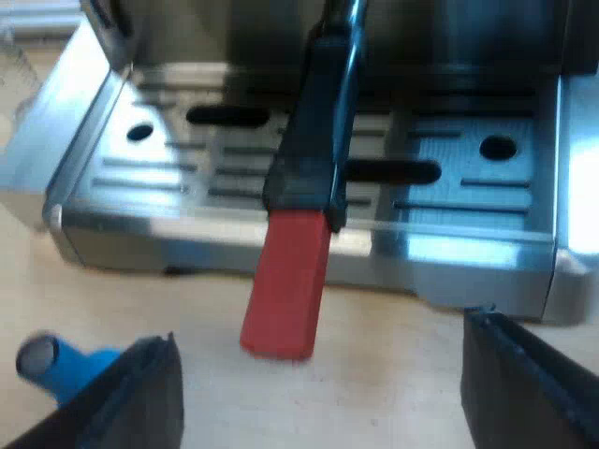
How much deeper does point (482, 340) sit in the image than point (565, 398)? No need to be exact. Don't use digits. one inch
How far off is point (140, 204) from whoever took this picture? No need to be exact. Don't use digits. thirteen inches
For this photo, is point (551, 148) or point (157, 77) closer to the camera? point (551, 148)
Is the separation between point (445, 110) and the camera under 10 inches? no
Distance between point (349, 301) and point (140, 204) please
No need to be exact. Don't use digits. five inches
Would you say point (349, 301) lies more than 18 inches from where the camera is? no
